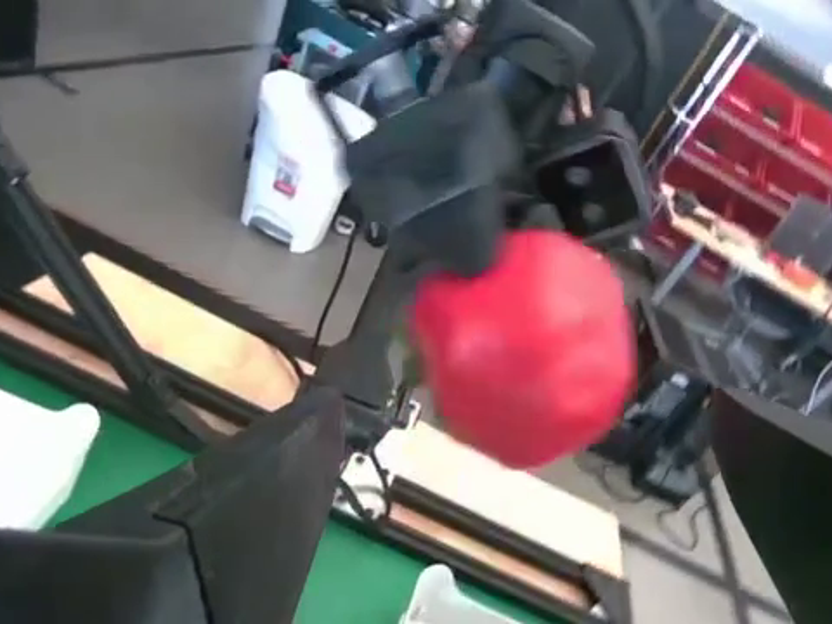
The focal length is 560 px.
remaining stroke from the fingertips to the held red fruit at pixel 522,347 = 2.2 cm
